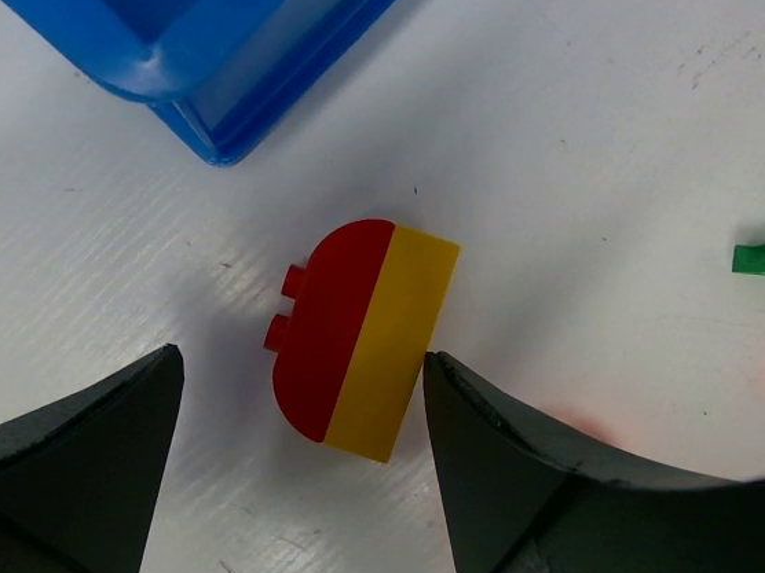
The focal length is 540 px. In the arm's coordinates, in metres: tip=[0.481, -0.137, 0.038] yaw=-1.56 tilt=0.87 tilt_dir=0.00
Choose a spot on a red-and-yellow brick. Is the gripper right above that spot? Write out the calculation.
Red-and-yellow brick: pixel (366, 335)
Spot straight below the gripper: (301, 361)
Gap right in the picture ≈ 0.017 m
Gap up in the picture ≈ 0.007 m
Picture right, in the arm's axes = (cos(yaw), sin(yaw)) = (cos(-1.56), sin(-1.56)) = (0.011, -1.000)
Picture up, in the arm's axes = (-sin(yaw), cos(yaw)) = (1.000, 0.011)
Move = gap right * picture right + gap up * picture up = 0.017 * (0.011, -1.000) + 0.007 * (1.000, 0.011) = (0.007, -0.017) m
Goal = tip + move = (0.481, -0.137) + (0.007, -0.017) = (0.488, -0.154) m
Length of the move = sqrt(0.007^2 + (-0.017)^2) = 0.018 m
Lined up (within 0.02 m)? 0.018 < 0.02, so yes
